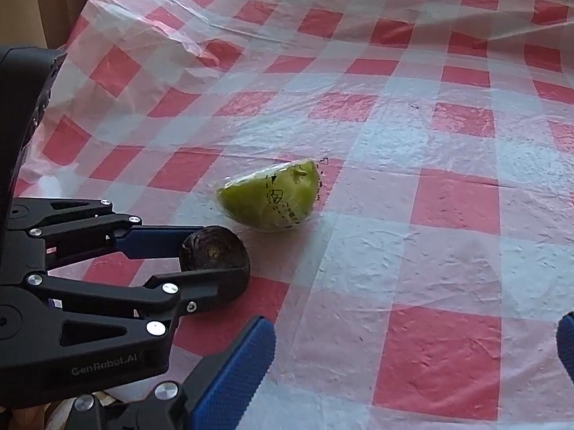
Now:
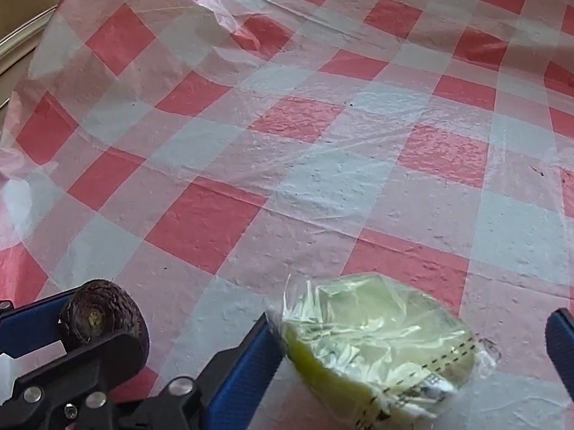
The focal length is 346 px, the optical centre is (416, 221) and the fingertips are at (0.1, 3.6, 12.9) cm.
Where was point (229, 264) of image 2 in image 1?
[199, 185]
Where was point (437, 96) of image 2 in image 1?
[354, 74]
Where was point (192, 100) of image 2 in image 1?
[173, 107]
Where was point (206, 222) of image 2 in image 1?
[185, 169]
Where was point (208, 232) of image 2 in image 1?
[187, 173]
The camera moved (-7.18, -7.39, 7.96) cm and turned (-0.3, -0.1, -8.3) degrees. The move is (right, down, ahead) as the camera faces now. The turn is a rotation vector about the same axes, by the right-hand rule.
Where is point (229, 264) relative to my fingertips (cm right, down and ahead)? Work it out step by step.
Match in image 1: (199, 185)
Lens distortion: too large to triangulate
Depth by eye ≈ 14.9 cm
Right of the camera ≈ -9.1 cm
Down from the camera ≈ 2.1 cm
Offset = (right, down, depth) − fingertips = (-9.1, 2.1, 14.9) − (0.1, 3.6, 12.9) = (-9.2, -1.5, 2.0) cm
Between the fingers? no
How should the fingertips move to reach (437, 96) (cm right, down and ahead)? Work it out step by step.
Match in image 1: (354, 74)
Lens distortion: too large to triangulate
Depth by eye ≈ 29.2 cm
Right of the camera ≈ 1.8 cm
Down from the camera ≈ -11.1 cm
Offset = (right, down, depth) − fingertips = (1.8, -11.1, 29.2) − (0.1, 3.6, 12.9) = (1.7, -14.7, 16.3) cm
Between the fingers? no
